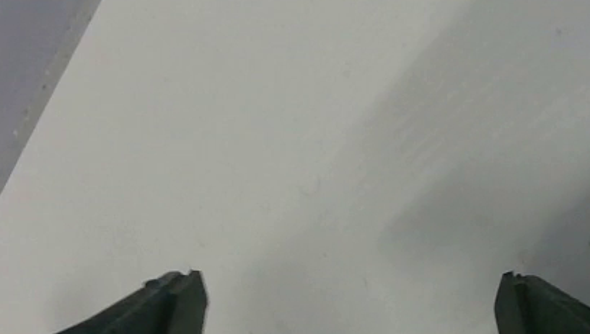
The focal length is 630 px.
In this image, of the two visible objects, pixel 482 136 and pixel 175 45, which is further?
pixel 175 45

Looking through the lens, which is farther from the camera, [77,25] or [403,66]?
[77,25]

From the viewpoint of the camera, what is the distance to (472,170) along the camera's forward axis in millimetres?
166

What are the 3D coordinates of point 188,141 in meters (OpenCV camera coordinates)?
(-0.043, -0.010, 0.263)

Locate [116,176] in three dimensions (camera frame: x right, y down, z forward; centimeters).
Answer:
(-8.4, 0.5, 30.7)

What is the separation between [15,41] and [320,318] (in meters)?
0.25

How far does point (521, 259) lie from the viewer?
15.5 cm

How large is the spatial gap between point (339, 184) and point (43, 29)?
0.23 m

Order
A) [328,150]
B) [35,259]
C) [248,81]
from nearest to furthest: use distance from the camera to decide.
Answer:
[328,150] → [248,81] → [35,259]

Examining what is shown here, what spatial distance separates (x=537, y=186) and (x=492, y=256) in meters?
0.02

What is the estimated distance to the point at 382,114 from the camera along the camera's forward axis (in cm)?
18.9

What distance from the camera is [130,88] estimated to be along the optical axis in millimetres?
297

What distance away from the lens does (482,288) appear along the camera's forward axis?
163mm

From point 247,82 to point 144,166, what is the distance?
3.08 inches

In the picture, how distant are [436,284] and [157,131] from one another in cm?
15.3

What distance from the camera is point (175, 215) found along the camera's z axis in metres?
0.27

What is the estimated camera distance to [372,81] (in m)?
0.19

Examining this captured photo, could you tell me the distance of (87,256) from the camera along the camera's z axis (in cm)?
33.0

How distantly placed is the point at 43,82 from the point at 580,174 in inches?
12.77

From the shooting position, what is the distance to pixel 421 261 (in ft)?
0.58

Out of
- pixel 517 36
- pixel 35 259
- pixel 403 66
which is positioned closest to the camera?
pixel 517 36

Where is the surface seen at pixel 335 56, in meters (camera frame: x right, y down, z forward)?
(0.014, -0.035, 0.203)
